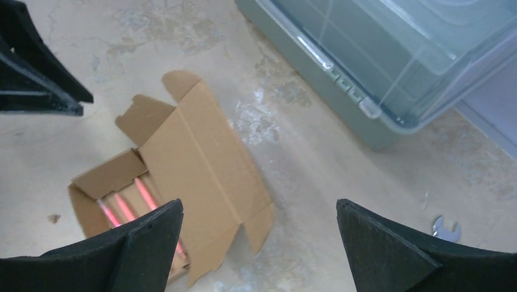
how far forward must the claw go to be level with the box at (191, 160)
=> approx. 13.0 cm
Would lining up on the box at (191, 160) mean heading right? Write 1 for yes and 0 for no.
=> 0
